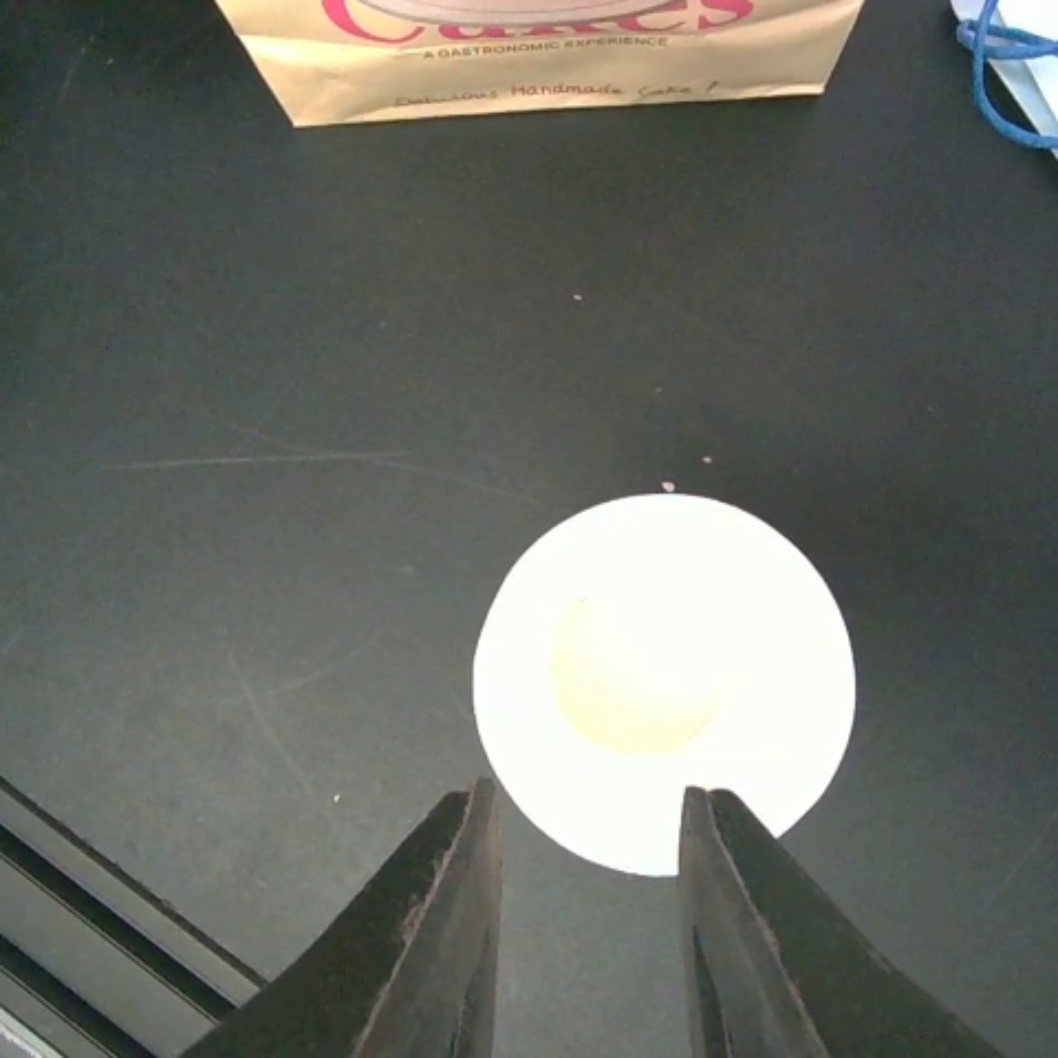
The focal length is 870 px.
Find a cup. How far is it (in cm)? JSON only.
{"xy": [664, 662], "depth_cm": 30.4}
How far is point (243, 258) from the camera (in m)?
0.332
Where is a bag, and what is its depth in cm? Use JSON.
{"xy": [532, 42], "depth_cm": 28.2}
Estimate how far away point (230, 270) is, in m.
0.332
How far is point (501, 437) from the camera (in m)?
0.321
